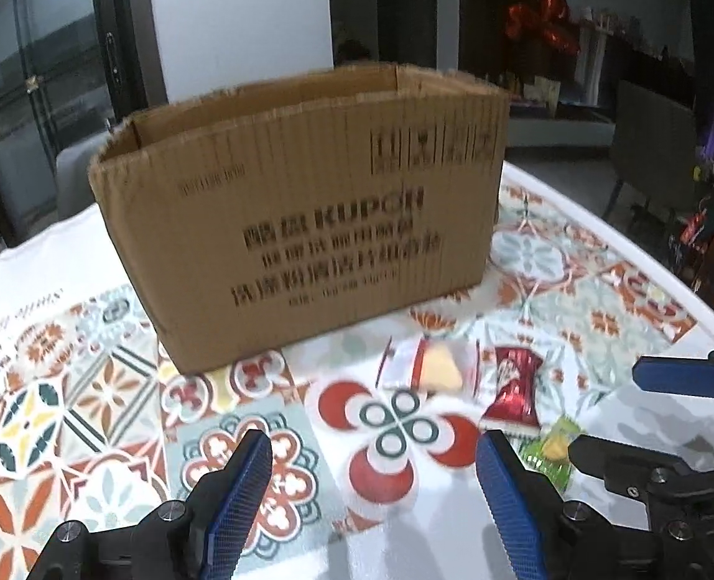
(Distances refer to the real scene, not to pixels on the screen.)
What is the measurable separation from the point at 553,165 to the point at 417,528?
284.7 cm

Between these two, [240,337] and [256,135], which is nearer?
[256,135]

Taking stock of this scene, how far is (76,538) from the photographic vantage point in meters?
0.06

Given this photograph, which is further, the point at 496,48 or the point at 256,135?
the point at 496,48

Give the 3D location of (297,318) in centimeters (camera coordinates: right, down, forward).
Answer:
(-3.7, 1.8, 23.8)

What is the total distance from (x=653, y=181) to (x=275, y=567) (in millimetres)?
1583

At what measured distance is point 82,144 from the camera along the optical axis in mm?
522

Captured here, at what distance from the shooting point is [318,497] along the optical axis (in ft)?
0.56

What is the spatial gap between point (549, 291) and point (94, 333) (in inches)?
15.33

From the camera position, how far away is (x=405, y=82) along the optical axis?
29.4 cm

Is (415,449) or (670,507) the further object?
(415,449)

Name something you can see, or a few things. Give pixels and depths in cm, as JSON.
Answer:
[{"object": "yellow pack", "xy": [431, 363], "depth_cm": 22.1}, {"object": "green packet", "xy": [550, 457], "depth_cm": 16.6}, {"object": "red wrapper", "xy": [515, 391], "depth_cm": 19.2}, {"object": "open cardboard box", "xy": [310, 208], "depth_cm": 19.5}]

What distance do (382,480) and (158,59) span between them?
1.36m

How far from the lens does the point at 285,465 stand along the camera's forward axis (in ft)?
0.61

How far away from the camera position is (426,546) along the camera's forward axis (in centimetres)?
14.8

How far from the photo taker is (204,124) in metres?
0.27

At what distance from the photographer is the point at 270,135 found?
0.16 meters

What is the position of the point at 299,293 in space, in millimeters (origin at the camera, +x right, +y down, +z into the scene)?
(-34, 2, 227)
